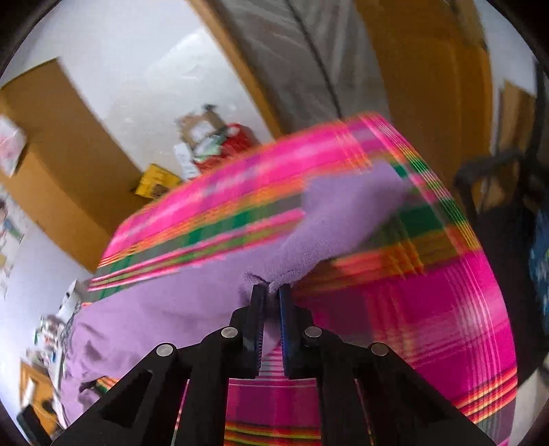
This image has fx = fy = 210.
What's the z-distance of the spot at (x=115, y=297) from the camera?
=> 28.7 centimeters
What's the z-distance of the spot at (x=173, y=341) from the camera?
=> 19.0 centimeters
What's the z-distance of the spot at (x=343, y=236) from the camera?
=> 17.4 centimeters
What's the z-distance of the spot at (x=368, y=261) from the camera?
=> 16.2 centimeters
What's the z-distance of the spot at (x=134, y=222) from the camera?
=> 49.4 centimeters
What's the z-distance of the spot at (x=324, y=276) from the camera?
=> 17.3 centimeters
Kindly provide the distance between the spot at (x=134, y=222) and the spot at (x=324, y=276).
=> 54.1 centimeters
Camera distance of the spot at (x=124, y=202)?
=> 106.6 centimeters
